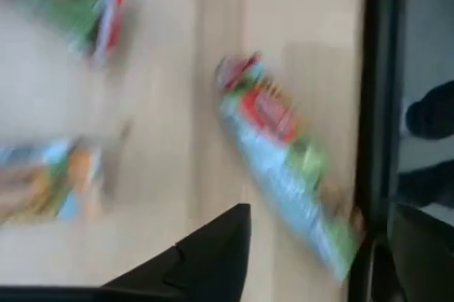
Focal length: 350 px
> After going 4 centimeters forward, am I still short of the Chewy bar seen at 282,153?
yep
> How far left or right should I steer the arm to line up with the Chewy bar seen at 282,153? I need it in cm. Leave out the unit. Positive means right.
-0.8
